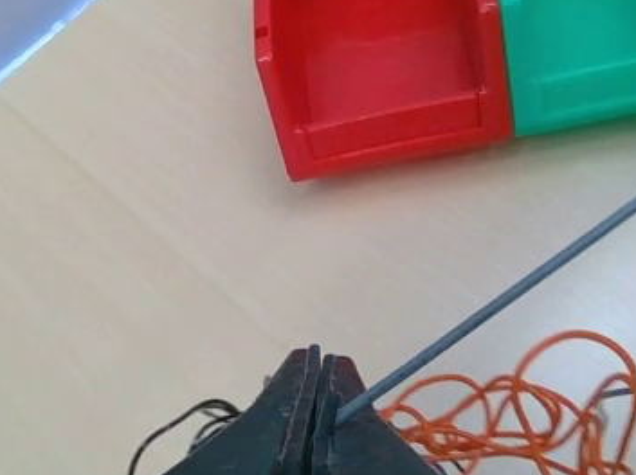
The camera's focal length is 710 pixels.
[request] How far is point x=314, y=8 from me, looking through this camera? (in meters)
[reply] 0.462 meters
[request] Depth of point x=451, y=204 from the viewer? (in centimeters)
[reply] 38.2 centimeters
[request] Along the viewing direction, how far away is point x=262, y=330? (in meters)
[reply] 0.372 meters
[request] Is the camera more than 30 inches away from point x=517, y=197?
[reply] no
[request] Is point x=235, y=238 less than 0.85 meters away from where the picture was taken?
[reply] yes
